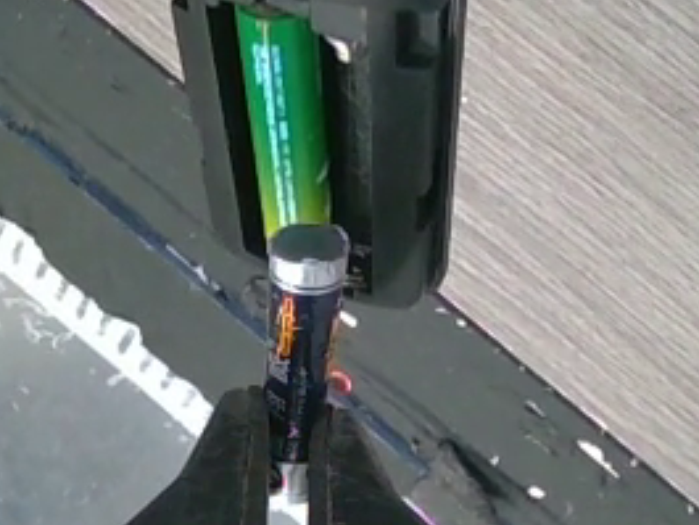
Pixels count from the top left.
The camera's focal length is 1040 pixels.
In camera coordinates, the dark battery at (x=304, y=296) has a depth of 12.5 centimetres.
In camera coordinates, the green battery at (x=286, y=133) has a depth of 13.3 centimetres.
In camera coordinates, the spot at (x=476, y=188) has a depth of 30.2 centimetres.
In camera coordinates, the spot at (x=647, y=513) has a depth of 33.1 centimetres.
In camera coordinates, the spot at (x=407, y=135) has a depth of 12.7 centimetres.
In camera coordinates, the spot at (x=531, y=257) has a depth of 30.5 centimetres.
